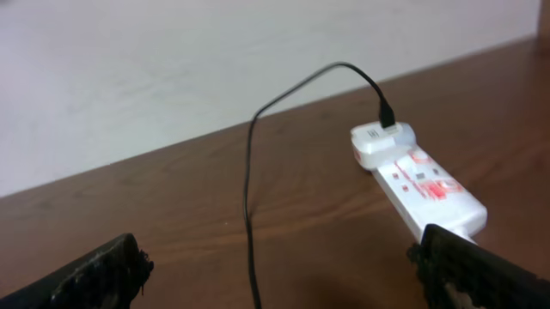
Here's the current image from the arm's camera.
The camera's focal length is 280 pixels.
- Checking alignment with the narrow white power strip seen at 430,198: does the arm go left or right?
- It's right for the narrow white power strip seen at 430,198.
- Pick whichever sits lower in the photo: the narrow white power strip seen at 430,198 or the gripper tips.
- The gripper tips are lower in the photo.
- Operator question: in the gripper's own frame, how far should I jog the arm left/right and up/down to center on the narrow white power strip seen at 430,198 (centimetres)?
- The sideways and vertical offset from the gripper's axis to the narrow white power strip seen at 430,198 is 15.4 cm right and 8.2 cm down.
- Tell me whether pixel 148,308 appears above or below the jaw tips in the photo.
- Pixel 148,308 appears below the jaw tips in the photo.
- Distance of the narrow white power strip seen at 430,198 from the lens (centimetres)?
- It's about 27.0 cm away.
